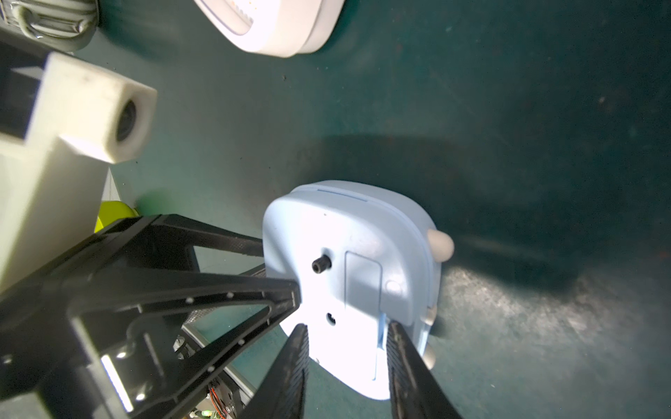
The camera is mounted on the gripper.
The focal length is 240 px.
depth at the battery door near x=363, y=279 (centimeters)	9.6
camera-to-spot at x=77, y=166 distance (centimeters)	9.3
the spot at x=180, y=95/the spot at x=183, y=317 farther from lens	spot at x=180, y=95
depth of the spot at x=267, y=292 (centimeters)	11.6
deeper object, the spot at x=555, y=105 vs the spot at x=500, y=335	spot at x=500, y=335
